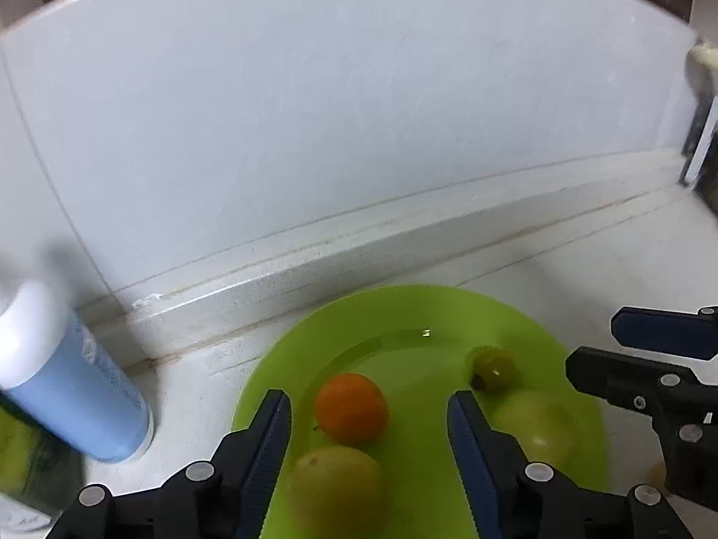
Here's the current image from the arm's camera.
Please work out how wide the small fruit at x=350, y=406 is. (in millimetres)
40 mm.

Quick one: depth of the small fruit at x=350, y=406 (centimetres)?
19.1 cm.

